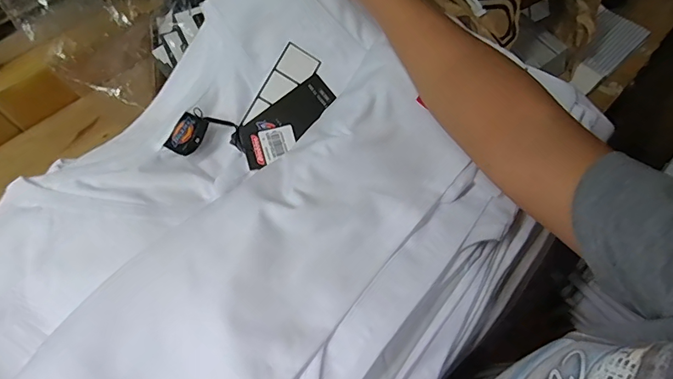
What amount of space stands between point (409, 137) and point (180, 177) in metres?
0.22

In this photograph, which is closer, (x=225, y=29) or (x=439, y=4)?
(x=225, y=29)

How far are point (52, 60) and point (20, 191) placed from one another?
238 mm

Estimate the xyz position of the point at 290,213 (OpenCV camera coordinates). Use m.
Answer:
(-0.036, 0.019, 0.359)

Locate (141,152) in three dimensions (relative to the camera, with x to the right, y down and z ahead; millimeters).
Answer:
(-176, -34, 416)

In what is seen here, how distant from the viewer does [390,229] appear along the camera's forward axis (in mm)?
372

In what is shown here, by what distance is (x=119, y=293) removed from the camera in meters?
0.32

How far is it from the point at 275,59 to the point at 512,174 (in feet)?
0.86

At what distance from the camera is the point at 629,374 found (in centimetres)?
21.3

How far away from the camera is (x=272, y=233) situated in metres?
0.35

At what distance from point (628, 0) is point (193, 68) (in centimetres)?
81.9

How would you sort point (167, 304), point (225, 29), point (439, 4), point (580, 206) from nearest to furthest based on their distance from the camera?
point (580, 206), point (167, 304), point (225, 29), point (439, 4)

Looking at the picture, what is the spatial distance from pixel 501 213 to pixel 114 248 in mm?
332

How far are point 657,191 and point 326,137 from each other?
0.26 m

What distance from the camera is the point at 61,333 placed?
30.9cm

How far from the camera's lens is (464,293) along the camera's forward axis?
38.6 centimetres

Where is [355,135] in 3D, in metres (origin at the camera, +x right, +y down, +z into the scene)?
(0.018, -0.049, 0.396)

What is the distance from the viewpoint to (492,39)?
20.96 inches

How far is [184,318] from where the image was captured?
1.031ft

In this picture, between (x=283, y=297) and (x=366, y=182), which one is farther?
(x=366, y=182)

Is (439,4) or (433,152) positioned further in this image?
(439,4)

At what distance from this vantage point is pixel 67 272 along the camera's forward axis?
360mm

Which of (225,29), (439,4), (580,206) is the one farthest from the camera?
(439,4)
